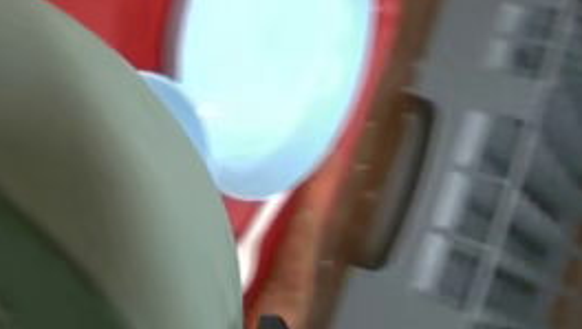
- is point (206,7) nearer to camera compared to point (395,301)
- Yes
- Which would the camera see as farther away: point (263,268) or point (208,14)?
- Point (263,268)
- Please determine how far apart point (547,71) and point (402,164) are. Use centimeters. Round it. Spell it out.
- Fourteen centimetres
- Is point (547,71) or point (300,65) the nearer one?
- Point (300,65)
